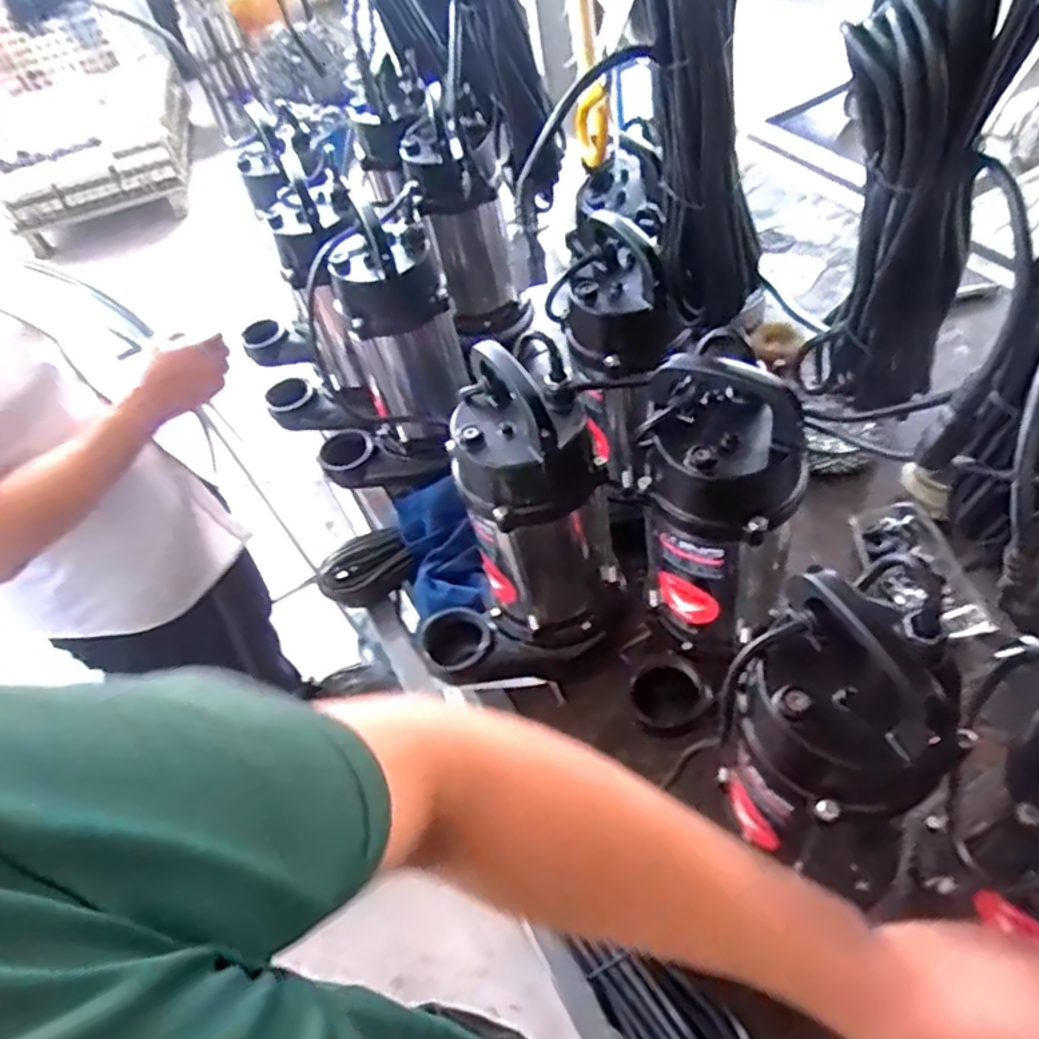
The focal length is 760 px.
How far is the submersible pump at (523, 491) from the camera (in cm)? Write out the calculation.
Edge pixels: (506, 348), (457, 686)
Actual span ≈ 32.1 cm
Apparent span = √((506 − 457)² + (686 − 348)²) = 342 px
Depth = focal length × actual span ÷ apparent span = 760 × 32.1 ÷ 342 = 71.3 cm
